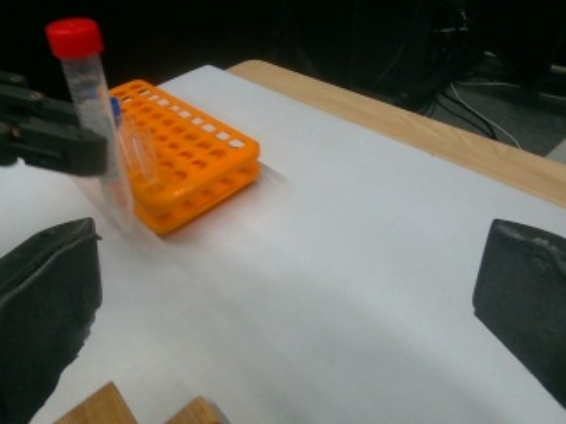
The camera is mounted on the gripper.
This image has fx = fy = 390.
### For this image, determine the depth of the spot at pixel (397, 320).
Estimated at 27.4 cm.

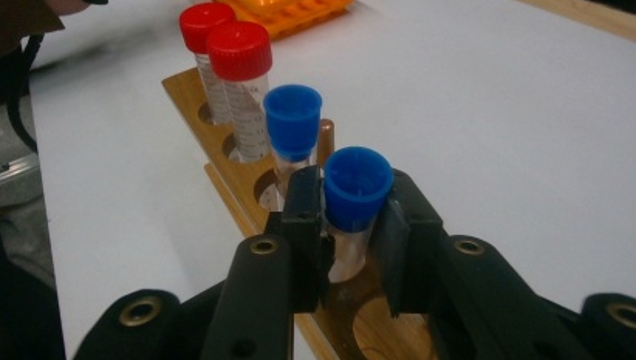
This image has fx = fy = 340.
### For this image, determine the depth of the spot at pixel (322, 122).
Estimated at 16.4 cm.

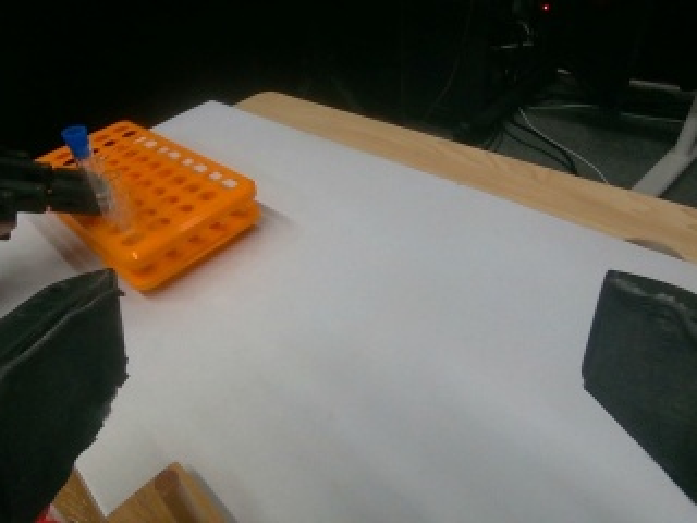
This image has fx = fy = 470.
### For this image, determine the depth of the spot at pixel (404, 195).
Estimated at 43.1 cm.

